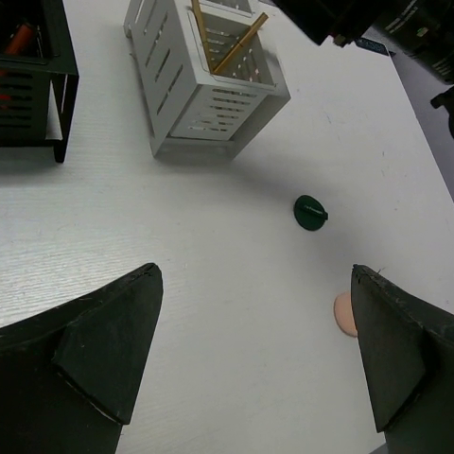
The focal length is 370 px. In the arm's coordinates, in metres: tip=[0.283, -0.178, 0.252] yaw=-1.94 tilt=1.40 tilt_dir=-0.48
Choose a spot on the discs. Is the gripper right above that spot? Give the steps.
Discs: at (310, 212)
Spot straight below the gripper: (116, 352)
Error right in the picture ~ 0.213 m
Error up in the picture ~ 0.203 m
Picture right, in the arm's axes = (cos(yaw), sin(yaw)) = (cos(-1.94), sin(-1.94)) = (-0.361, -0.933)
Picture up, in the arm's axes = (-sin(yaw), cos(yaw)) = (0.933, -0.361)
Move = error right * picture right + error up * picture up = 0.213 * (-0.361, -0.933) + 0.203 * (0.933, -0.361) = (0.113, -0.272) m
Target = tip + move = (0.283, -0.178) + (0.113, -0.272) = (0.396, -0.450) m
Length of the move = sqrt(0.113**2 + (-0.272)**2) = 0.295 m
Lined up (within 0.02 m)? 0.295 >= 0.02, so no
